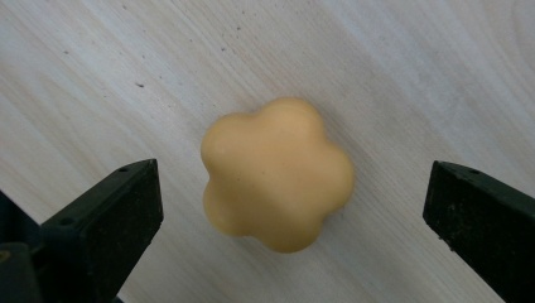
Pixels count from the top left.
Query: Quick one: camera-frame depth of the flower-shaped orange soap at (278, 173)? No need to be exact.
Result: 0.10 meters
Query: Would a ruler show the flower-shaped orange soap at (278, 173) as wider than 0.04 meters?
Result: Yep
